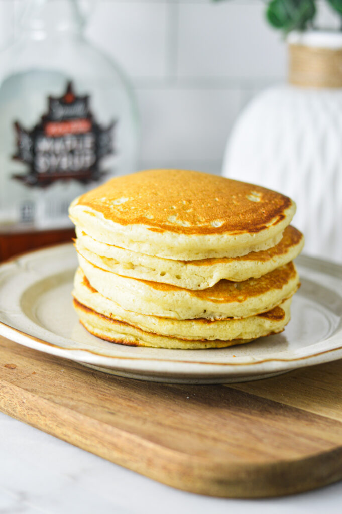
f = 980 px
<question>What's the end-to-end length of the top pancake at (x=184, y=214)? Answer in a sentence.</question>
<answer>Measured along its longest side, the top pancake at (x=184, y=214) is about 10.8 centimetres.</answer>
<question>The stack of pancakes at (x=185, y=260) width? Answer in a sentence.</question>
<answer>The physical width of the stack of pancakes at (x=185, y=260) comes out to 10.5 centimetres.</answer>
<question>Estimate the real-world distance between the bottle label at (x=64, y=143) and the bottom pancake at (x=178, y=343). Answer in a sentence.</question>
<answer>The bottom pancake at (x=178, y=343) lies at a distance from the bottle label at (x=64, y=143) of about 23.9 centimetres.</answer>
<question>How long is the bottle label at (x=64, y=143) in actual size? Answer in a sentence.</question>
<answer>The longest side of the bottle label at (x=64, y=143) is approximately 7.9 centimetres.</answer>
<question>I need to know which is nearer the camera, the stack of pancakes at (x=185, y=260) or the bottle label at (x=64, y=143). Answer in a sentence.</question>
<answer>Looking at the stack of pancakes at (x=185, y=260) and the bottle label at (x=64, y=143), the camera sits closer to the stack of pancakes.</answer>
